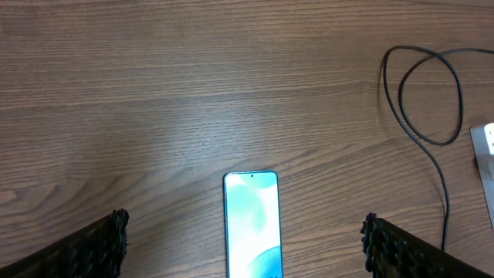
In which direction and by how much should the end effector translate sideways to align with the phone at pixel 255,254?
Right: 0.4 inches.
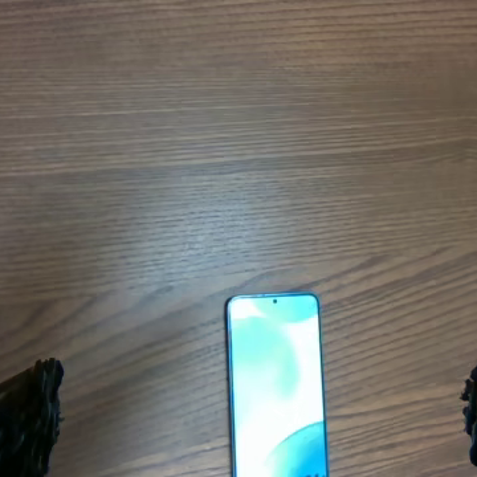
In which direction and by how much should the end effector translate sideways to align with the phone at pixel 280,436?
Right: 0.4 inches.
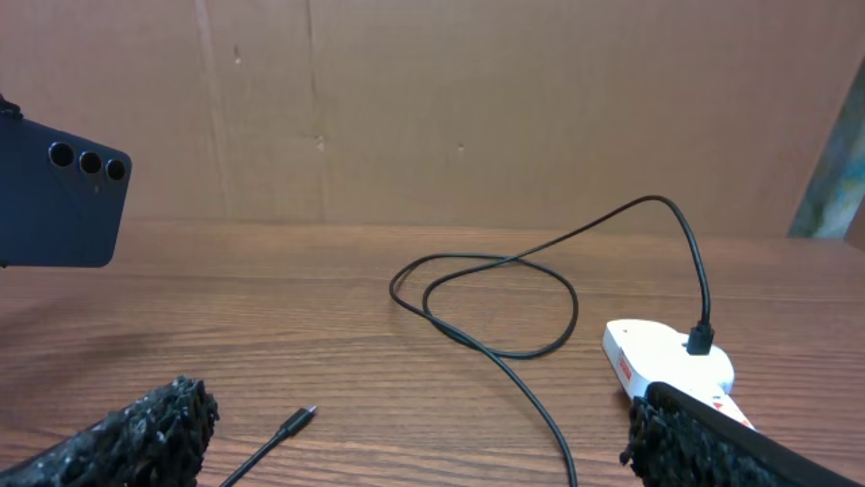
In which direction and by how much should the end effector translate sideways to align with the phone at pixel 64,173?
Left: 8.1 inches.
